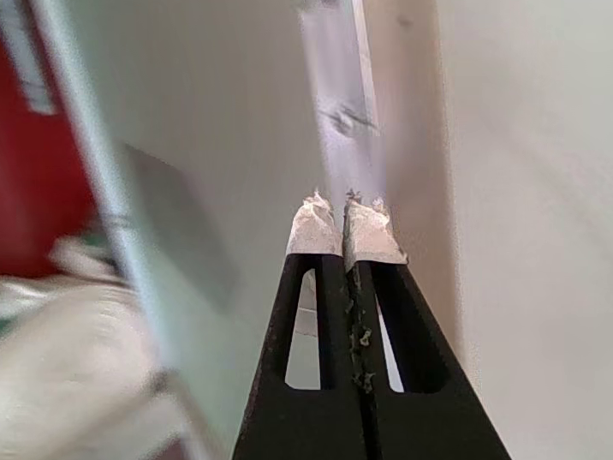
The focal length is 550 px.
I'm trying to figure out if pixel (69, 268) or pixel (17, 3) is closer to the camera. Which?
pixel (17, 3)
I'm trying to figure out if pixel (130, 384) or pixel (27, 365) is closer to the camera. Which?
pixel (27, 365)
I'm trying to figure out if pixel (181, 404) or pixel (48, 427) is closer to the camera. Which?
pixel (48, 427)
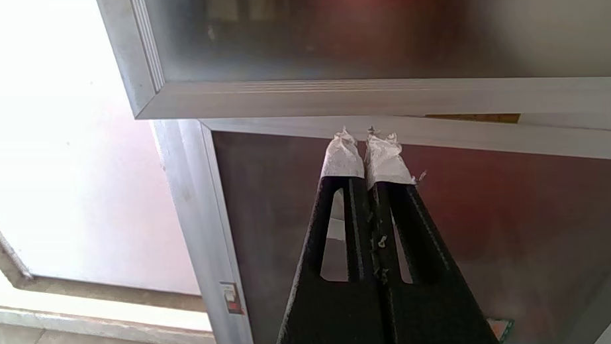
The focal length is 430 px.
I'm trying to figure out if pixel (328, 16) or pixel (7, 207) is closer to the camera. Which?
pixel (328, 16)
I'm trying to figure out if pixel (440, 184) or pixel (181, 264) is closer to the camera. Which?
pixel (440, 184)
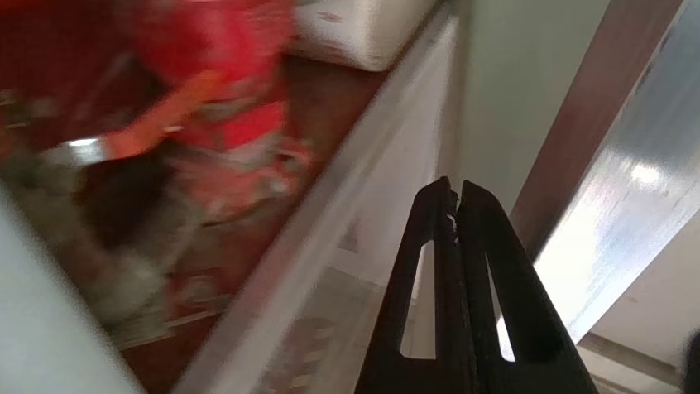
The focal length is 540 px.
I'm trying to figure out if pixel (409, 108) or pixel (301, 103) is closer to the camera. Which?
pixel (301, 103)
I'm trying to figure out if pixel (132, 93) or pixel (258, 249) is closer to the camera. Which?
pixel (132, 93)
